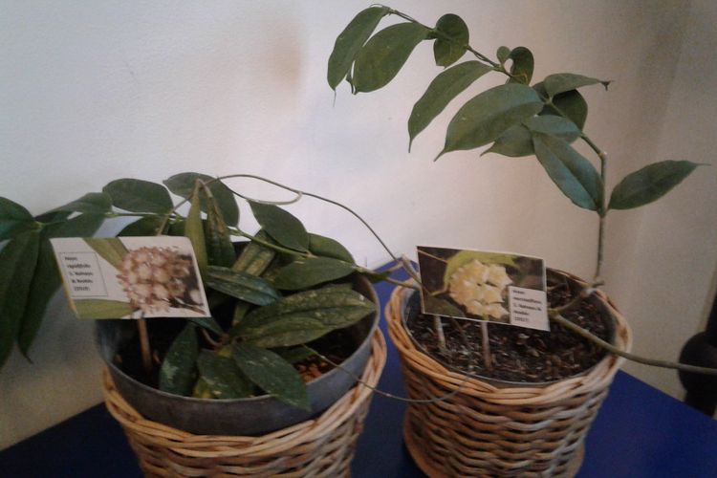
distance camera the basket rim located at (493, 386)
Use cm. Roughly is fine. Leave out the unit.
41
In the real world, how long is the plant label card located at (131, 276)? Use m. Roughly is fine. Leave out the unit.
0.08
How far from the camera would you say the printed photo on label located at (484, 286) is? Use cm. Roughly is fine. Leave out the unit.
42
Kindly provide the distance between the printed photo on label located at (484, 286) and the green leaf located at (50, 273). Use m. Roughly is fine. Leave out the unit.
0.27
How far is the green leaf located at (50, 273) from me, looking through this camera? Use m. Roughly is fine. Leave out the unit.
0.42
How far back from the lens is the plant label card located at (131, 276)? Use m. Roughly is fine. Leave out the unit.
0.39
